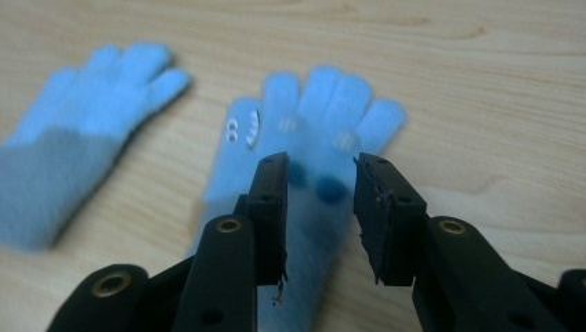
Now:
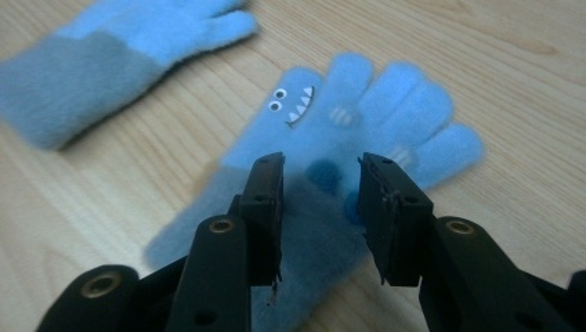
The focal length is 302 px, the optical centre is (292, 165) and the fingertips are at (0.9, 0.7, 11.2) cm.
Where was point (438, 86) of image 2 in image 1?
[353, 75]
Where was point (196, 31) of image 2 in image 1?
[139, 98]
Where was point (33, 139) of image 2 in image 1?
[24, 244]
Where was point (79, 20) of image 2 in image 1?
[24, 125]
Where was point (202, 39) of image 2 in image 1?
[146, 104]
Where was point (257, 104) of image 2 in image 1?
[215, 141]
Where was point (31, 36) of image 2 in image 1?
out of view
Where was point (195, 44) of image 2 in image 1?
[142, 110]
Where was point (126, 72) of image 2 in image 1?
[88, 155]
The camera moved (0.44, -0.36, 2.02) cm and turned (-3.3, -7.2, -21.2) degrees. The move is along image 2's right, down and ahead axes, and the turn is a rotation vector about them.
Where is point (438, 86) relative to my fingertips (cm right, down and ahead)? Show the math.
Match in image 1: (353, 75)
Lens distortion: small
With the camera's turn undone = (353, 75) rotated by (3.3, 7.2, 21.2) degrees = (428, 89)
Shift in x = 428 − 438 = -10 px
Pixels from centre = 428 − 292 = 136 px
Depth = (focal length × move right − pixels from centre × move ahead) ÷ shift = (302 × 0.44 − 136 × 2.02) ÷ (-10) = (132.88 − 274.72) ÷ (-10) = -141.84 ÷ (-10) = 14.2 cm
Right of the camera = (x − centre x) × depth ÷ focal length = (438 − 292) × 14.2 ÷ 302 = 6.9 cm
Down from the camera = (y − centre y) × depth ÷ focal length = (86 − 165) × 14.2 ÷ 302 = -3.7 cm
Offset = (right, down, depth) − fingertips = (6.9, -3.7, 14.2) − (0.9, 0.7, 11.2) = (6.0, -4.4, 3.0) cm
Between the fingers? no
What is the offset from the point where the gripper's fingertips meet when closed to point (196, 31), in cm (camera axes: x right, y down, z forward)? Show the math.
Match in image 1: (139, 98)
Lens distortion: small
With the camera's turn undone = (139, 98) rotated by (3.3, 7.2, 21.2) degrees = (217, 41)
Shift in x = 217 − 196 = 21 px
Pixels from centre = 217 − 292 = -75 px
Depth = (focal length × move right − pixels from centre × move ahead) ÷ shift = (302 × 0.44 − (-75) × 2.02) ÷ 21 = (132.88 − (-151.5)) ÷ 21 = 284.38 ÷ 21 = 13.5 cm
Right of the camera = (x − centre x) × depth ÷ focal length = (196 − 292) × 13.5 ÷ 302 = -4.3 cm
Down from the camera = (y − centre y) × depth ÷ focal length = (31 − 165) × 13.5 ÷ 302 = -6.0 cm
Offset = (right, down, depth) − fingertips = (-4.3, -6.0, 13.5) − (0.9, 0.7, 11.2) = (-5.2, -6.7, 2.3) cm
Between the fingers? no
